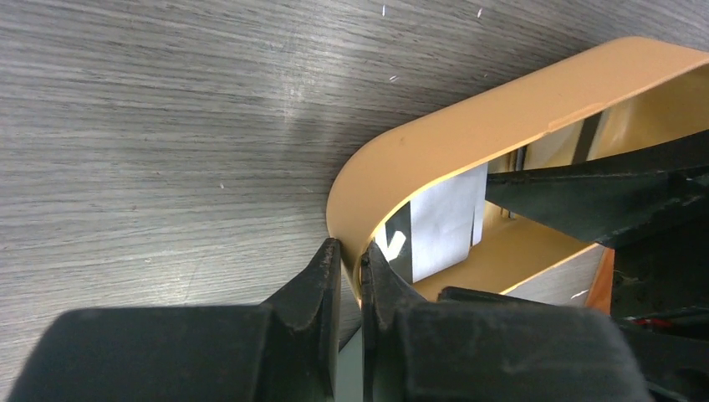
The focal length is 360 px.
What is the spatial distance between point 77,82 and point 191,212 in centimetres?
5.5

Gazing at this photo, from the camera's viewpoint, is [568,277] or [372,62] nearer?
[372,62]

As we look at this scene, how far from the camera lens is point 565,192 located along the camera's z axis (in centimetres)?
15.7

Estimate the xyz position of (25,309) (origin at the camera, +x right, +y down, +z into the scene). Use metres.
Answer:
(-0.120, 0.039, 0.130)

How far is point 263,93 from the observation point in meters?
0.121

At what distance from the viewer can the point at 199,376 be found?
1.17 inches

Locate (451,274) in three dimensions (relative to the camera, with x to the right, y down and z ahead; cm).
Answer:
(5.4, 3.9, 20.0)

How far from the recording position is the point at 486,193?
0.177 m

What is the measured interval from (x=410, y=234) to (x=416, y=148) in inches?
2.07

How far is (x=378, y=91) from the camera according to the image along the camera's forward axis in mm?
140

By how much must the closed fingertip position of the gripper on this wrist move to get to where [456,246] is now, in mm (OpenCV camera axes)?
(56, 5, 41)

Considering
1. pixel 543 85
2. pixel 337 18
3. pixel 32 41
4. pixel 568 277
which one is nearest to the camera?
pixel 32 41

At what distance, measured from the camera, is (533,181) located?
6.31 inches

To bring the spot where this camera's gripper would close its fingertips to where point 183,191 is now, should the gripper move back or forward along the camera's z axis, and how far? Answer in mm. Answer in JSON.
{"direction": "back", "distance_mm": 20}

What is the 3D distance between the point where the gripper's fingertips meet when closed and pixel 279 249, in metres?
0.036

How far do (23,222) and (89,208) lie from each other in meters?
0.018

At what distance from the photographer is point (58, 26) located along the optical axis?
89mm

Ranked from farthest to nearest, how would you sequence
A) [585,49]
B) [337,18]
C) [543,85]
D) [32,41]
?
1. [585,49]
2. [543,85]
3. [337,18]
4. [32,41]

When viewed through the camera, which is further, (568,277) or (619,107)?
(568,277)

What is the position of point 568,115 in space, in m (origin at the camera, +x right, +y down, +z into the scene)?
(0.076, -0.031, 0.128)

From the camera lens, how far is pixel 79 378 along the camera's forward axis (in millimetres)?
30

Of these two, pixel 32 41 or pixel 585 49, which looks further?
pixel 585 49

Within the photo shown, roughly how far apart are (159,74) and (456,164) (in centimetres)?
9.6

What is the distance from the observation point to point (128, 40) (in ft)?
0.318

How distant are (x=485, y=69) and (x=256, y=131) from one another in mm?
101

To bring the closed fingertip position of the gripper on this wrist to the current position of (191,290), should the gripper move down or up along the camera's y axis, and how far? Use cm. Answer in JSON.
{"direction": "down", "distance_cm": 2.0}
